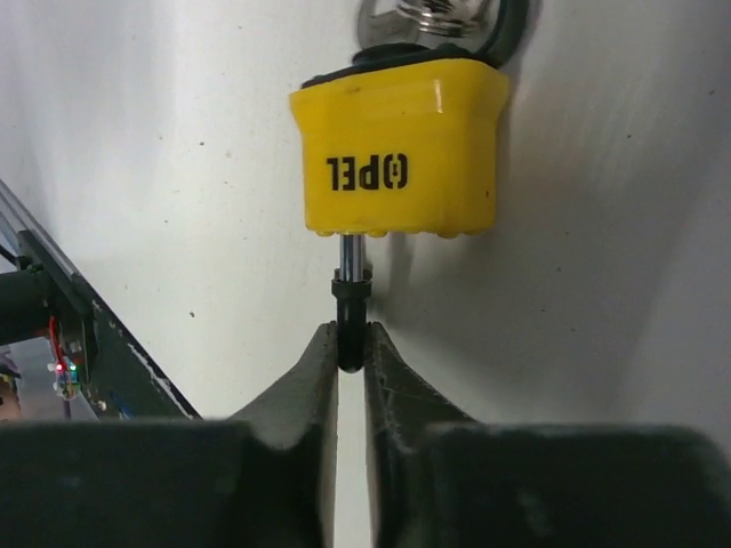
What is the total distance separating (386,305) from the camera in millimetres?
154

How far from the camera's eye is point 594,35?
0.10 m

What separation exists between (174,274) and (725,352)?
0.24 m

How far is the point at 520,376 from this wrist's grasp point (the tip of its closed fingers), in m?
0.05

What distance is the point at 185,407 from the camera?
0.939 ft

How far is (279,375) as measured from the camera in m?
0.20

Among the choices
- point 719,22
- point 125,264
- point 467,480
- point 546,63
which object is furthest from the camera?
point 125,264

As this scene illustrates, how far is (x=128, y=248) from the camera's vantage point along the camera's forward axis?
0.998ft

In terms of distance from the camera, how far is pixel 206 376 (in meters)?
0.26

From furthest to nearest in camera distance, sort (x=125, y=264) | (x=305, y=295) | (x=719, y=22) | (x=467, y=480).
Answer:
(x=125, y=264) > (x=305, y=295) > (x=719, y=22) > (x=467, y=480)

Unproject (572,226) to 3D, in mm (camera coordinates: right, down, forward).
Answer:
(46, -10, 109)

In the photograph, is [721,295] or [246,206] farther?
[246,206]

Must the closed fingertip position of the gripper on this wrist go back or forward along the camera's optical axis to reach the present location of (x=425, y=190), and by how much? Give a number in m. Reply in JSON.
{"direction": "back", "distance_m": 0.047}

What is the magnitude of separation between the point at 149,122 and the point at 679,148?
23.8 centimetres

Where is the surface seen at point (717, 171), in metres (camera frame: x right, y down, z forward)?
(0.063, -0.018, 0.089)

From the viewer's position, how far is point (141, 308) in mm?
308

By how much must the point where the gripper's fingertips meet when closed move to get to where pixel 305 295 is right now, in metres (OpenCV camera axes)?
(-0.018, -0.009, 0.033)

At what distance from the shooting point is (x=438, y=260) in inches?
5.37

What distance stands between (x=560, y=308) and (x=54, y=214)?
0.44m

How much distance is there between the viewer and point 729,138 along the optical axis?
0.09 m

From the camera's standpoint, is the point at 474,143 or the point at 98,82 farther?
the point at 98,82

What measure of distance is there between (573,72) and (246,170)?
12.9cm

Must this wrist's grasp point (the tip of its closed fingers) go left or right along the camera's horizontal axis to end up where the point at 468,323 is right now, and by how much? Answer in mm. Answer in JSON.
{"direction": "right", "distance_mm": 32}

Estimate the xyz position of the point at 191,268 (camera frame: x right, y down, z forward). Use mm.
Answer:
(-87, -3, 246)

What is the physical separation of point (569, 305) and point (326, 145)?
0.216 feet

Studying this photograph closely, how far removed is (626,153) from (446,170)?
0.118 feet

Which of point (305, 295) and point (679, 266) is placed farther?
point (305, 295)
